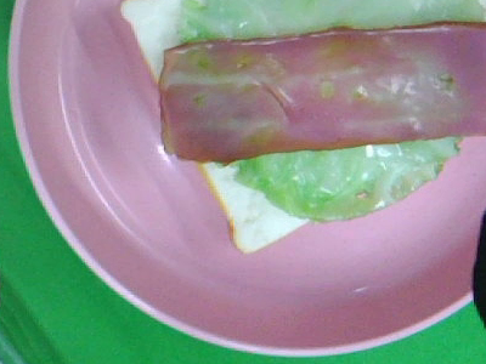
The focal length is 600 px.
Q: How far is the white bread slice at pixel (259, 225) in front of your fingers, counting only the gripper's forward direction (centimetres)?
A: 9.4 cm
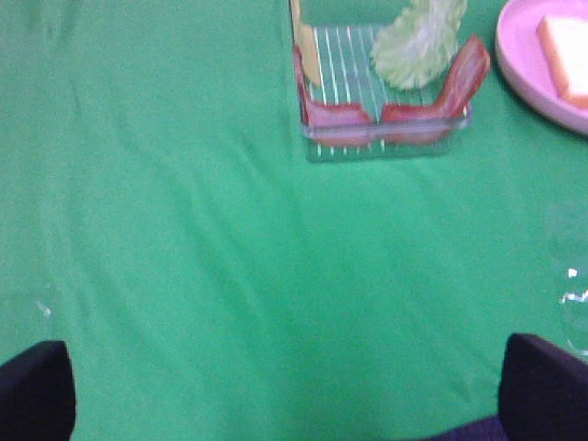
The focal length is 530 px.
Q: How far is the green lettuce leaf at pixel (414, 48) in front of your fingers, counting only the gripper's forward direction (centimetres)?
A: 39.5 cm
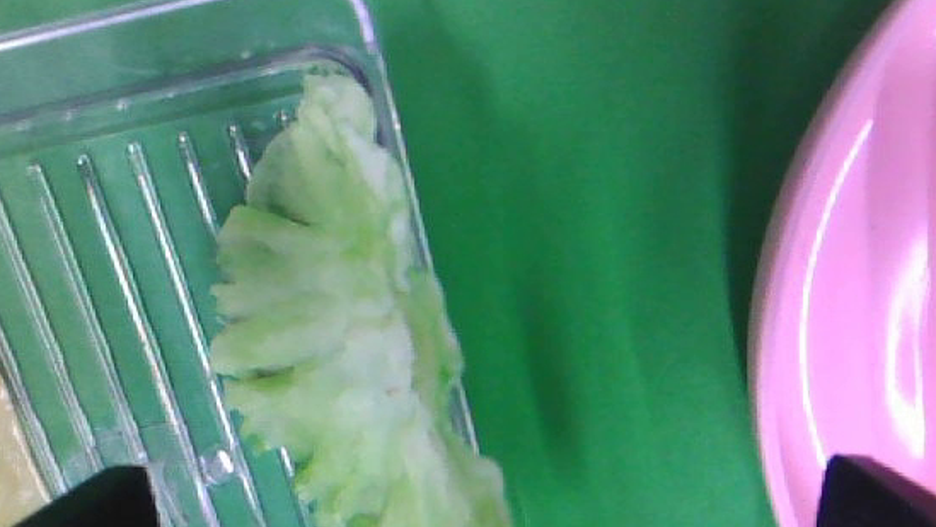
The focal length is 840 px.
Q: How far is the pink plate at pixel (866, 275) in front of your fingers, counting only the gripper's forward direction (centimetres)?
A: 6.9 cm
